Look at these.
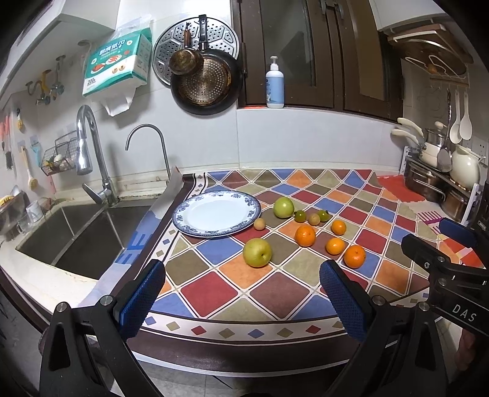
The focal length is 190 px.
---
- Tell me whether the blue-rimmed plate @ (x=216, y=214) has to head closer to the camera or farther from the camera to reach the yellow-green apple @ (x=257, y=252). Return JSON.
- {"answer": "closer"}
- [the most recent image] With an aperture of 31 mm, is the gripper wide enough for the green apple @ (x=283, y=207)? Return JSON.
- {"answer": false}
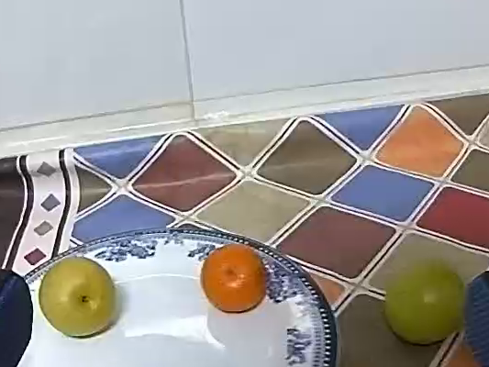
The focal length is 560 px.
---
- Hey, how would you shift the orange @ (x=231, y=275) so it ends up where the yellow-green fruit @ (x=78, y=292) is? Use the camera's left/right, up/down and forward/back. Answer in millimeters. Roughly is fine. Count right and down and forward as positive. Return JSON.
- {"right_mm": -89, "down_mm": 7, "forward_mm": -22}
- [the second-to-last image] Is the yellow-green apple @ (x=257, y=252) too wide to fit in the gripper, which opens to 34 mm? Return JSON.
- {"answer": true}
